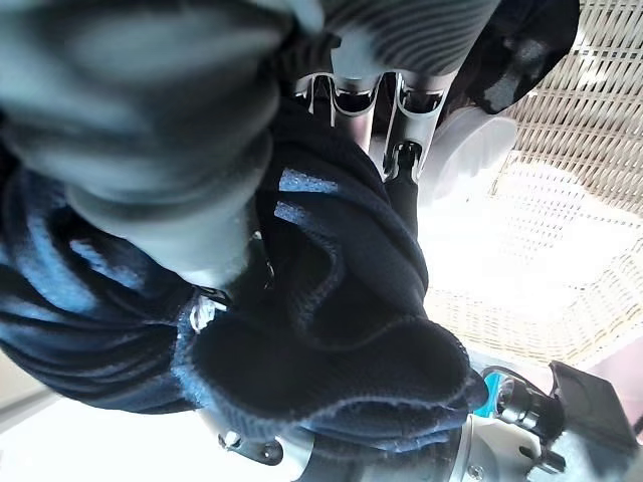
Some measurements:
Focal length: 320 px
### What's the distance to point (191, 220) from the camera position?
Approx. 6.1 cm.

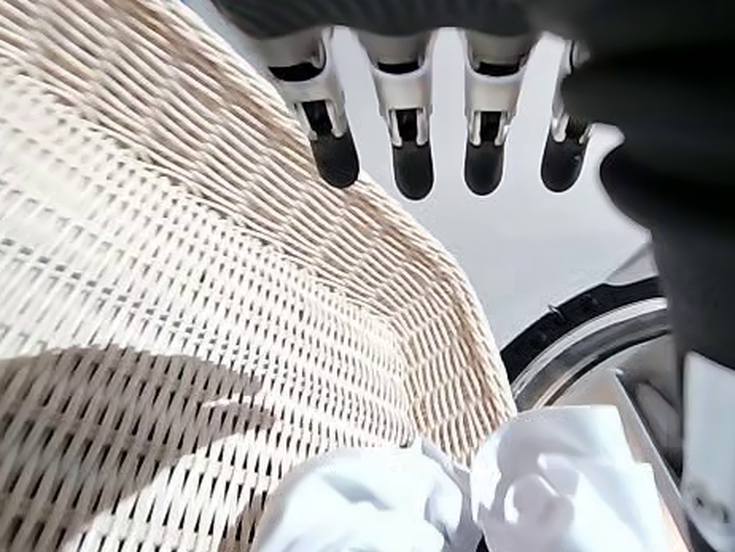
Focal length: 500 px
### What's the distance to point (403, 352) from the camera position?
Approx. 34.6 cm.

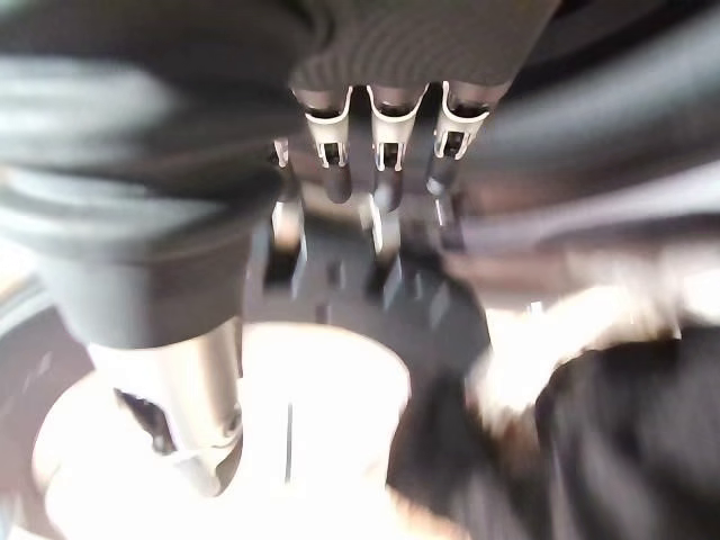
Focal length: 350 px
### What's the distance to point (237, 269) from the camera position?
Approx. 6.8 cm.

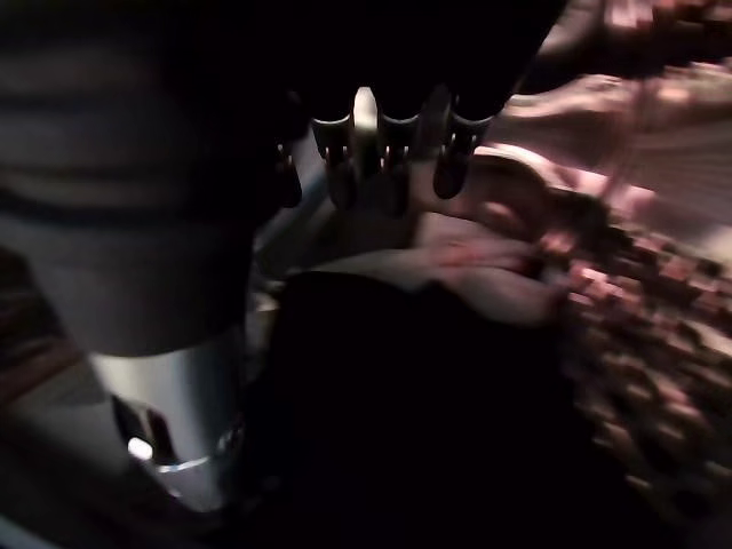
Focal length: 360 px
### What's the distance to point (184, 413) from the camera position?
Approx. 9.1 cm.

